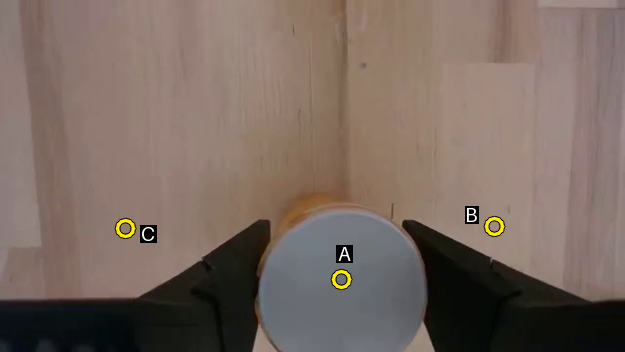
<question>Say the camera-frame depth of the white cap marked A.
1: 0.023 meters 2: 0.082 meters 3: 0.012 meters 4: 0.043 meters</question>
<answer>2</answer>
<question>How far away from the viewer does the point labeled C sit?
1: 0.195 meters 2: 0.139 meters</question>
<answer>2</answer>
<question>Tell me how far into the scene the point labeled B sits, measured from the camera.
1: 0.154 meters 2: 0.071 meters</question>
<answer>1</answer>
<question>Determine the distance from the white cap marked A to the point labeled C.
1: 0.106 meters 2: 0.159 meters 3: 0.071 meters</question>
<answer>1</answer>
